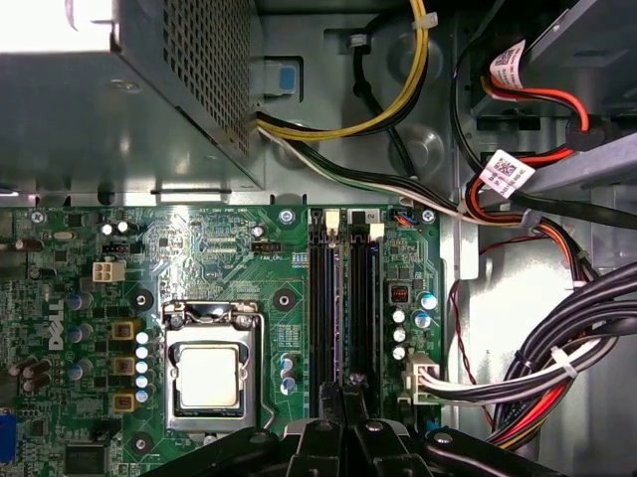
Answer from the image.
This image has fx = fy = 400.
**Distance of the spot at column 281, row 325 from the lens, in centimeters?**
20.5 cm

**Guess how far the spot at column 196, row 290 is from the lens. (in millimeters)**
206 mm

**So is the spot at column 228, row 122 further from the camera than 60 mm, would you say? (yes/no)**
Yes

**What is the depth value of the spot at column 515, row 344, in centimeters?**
21.7 cm

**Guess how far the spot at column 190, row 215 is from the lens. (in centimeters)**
20.7 cm

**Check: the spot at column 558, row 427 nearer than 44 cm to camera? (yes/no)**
Yes

